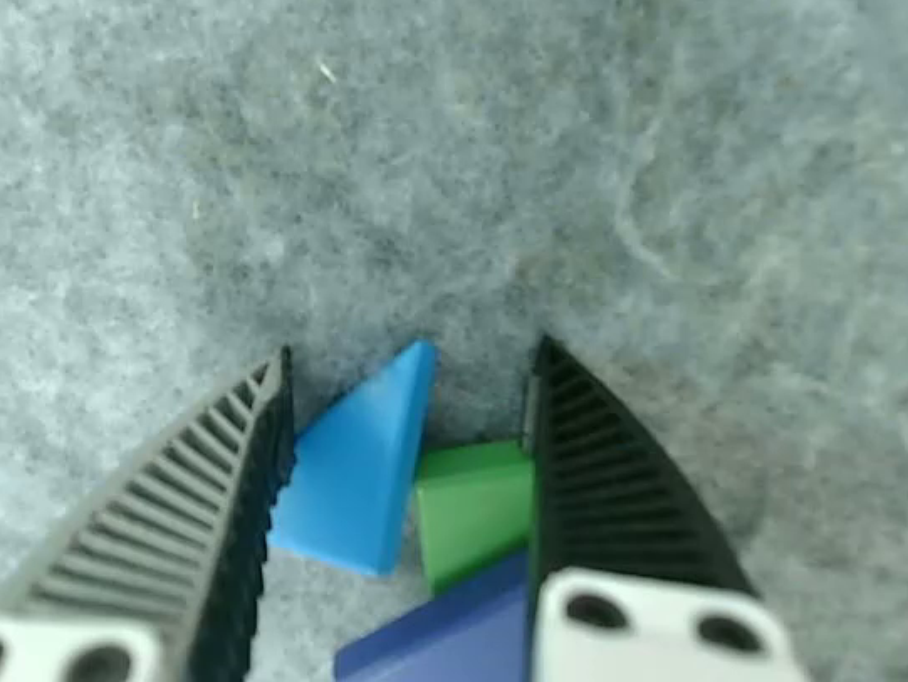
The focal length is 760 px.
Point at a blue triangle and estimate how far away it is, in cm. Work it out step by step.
Pixel: (338, 514)
Endpoints: (300, 438), (415, 461)
Apparent size = √((415 - 300)² + (461 - 438)²) = 117 px
True size ≈ 1.8 cm
Distance from the camera = focal length · true size / apparent size = 760 · 1.8 / 117 = 11.7 cm
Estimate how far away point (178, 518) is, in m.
0.088
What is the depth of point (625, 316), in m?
0.114
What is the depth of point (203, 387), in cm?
11.7
